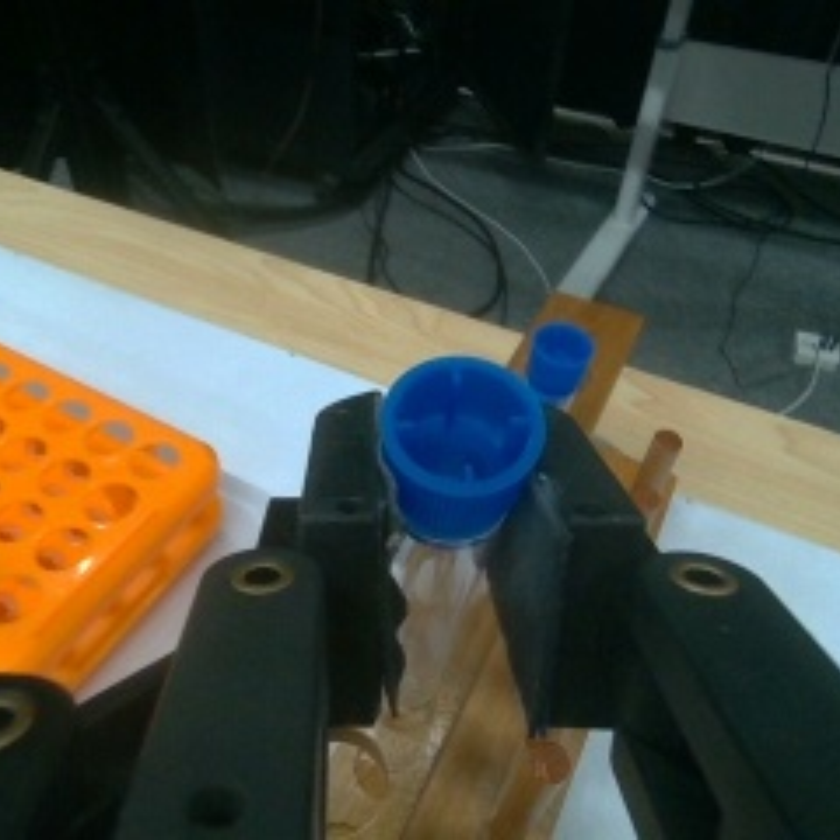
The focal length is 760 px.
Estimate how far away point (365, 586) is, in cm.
7.7
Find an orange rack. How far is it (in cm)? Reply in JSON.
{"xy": [40, 495], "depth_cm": 26.4}
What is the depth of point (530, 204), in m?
1.761
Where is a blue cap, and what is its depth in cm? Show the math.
Pixel: (460, 414)
Endpoints: (463, 358), (463, 540)
Apparent size = 540 - 358 = 182 px
Real size ≈ 2.2 cm
Depth = focal length · real size / apparent size = 760 · 2.2 / 182 = 9.2 cm
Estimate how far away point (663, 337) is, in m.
1.412
